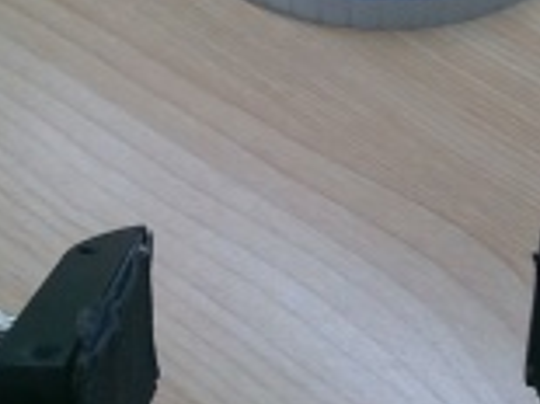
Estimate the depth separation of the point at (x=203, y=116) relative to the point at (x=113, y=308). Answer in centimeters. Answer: 16.1 cm
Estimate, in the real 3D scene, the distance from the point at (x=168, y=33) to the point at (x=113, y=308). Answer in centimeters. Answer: 19.0 cm
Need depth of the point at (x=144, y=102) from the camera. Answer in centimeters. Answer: 24.8 cm
